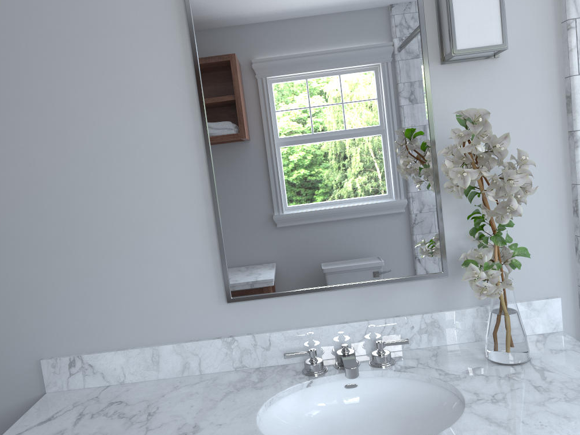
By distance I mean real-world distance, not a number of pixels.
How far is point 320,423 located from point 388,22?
46.5 inches

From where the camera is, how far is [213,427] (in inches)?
50.4

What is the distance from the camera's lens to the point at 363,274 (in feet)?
5.19

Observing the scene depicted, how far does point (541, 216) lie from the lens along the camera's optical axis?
159 cm

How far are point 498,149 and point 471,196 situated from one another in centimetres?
21

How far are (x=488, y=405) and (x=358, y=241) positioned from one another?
579 mm

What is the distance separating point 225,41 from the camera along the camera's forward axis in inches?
59.3

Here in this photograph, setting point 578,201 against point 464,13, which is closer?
point 464,13

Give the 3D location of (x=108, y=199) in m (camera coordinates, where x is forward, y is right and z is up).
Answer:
(1.58, -0.56, 0.06)

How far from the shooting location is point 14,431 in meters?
1.39

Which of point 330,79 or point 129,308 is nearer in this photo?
point 330,79

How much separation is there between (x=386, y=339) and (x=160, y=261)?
755mm

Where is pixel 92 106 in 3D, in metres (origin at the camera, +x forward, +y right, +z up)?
(1.55, -0.60, 0.34)

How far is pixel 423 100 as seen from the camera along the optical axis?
60.0 inches

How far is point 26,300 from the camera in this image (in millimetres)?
1618

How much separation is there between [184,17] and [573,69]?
117cm

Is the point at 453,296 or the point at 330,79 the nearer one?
the point at 330,79

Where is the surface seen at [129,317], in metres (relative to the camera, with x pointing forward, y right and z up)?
(1.62, -0.51, -0.32)

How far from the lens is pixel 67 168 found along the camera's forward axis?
157 centimetres

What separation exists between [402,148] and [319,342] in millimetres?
655

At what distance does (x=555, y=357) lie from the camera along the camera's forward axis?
1.43 metres
